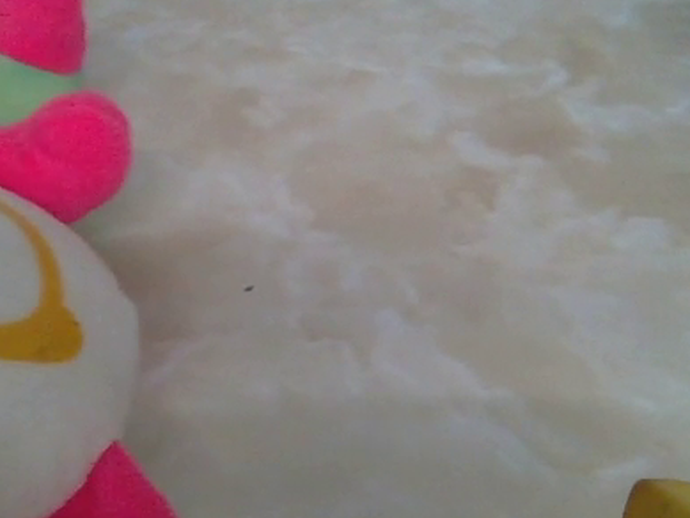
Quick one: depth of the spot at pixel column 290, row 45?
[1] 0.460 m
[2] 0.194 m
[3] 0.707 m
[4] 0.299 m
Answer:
[4]
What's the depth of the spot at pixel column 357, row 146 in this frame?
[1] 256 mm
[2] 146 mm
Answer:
[1]
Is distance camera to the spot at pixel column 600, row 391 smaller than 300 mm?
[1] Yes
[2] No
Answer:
[1]
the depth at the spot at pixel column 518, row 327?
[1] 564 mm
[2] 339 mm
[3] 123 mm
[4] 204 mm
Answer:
[4]
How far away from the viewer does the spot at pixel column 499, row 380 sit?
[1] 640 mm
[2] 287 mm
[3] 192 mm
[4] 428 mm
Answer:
[3]
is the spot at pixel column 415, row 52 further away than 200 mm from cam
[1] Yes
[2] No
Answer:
[1]
